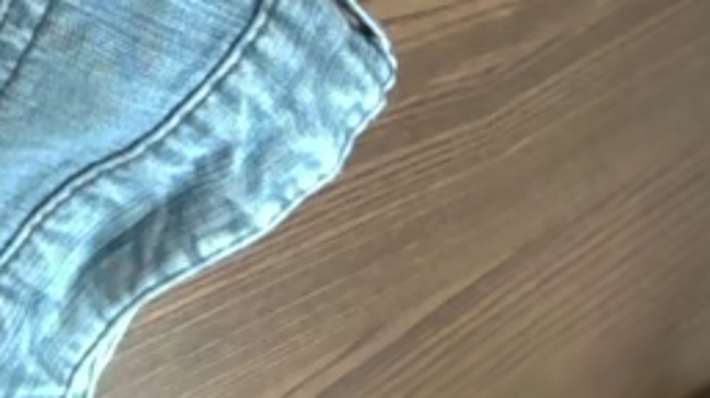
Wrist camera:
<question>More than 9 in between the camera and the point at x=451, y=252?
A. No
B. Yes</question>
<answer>B</answer>
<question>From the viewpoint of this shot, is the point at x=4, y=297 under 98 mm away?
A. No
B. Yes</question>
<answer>A</answer>
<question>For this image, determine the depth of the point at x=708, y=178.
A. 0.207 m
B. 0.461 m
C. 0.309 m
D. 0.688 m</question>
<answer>B</answer>
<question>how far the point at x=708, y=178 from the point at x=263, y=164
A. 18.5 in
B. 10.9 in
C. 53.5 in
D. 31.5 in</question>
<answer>B</answer>
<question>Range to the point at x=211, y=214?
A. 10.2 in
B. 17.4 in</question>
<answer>A</answer>
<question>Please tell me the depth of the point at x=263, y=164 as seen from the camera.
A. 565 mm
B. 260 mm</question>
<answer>B</answer>
